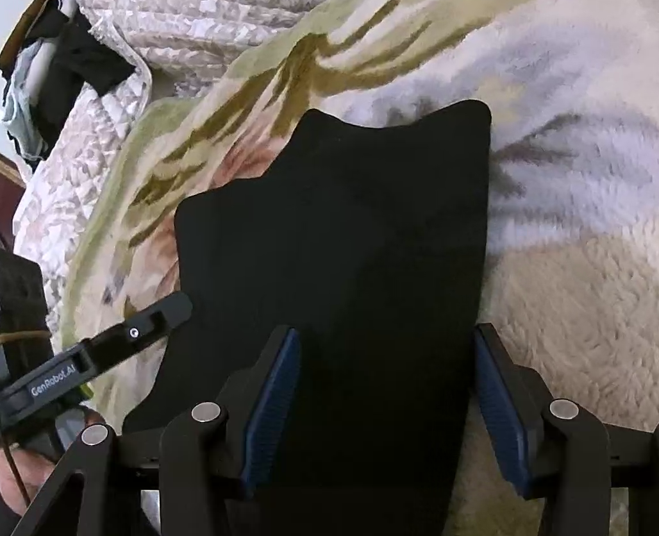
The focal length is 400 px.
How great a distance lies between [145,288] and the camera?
0.39 metres

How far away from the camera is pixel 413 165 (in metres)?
0.15

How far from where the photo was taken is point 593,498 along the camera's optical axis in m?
0.05

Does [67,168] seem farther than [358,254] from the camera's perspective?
Yes

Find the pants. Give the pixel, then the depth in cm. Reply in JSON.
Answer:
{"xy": [358, 254], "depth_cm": 15.0}

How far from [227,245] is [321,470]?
5.13 inches

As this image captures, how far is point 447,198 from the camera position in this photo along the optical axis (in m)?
0.14

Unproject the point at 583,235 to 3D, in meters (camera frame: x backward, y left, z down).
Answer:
(-0.101, -0.076, -0.009)

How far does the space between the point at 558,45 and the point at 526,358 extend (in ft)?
0.46

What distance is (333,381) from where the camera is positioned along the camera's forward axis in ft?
0.44

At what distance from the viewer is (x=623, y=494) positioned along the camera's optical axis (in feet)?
0.22

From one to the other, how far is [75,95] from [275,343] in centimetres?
72.2

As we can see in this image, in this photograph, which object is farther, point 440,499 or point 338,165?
point 338,165

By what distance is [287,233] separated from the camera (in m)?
0.18

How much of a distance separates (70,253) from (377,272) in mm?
551

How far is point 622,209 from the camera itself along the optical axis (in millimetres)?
94

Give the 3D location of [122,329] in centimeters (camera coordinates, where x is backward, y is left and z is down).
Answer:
(-19.8, 11.7, 3.6)

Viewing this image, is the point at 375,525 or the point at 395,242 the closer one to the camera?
the point at 375,525
